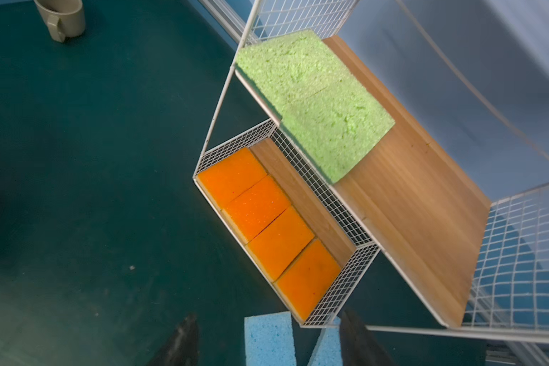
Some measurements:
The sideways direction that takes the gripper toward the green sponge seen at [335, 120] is right.
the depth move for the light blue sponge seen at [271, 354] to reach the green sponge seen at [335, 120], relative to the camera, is closer
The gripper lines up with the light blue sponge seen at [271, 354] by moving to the right.
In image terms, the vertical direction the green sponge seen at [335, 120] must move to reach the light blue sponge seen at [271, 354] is down.
